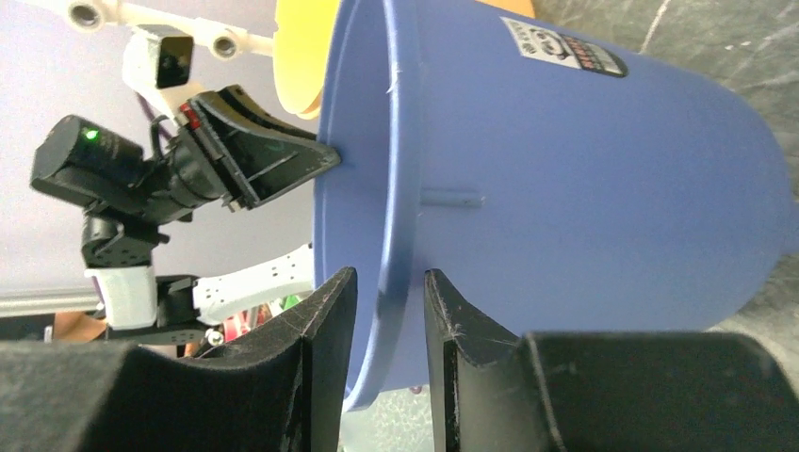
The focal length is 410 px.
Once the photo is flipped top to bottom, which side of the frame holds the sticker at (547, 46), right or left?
Right.
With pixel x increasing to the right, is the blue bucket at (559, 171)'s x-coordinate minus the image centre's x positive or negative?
Positive.
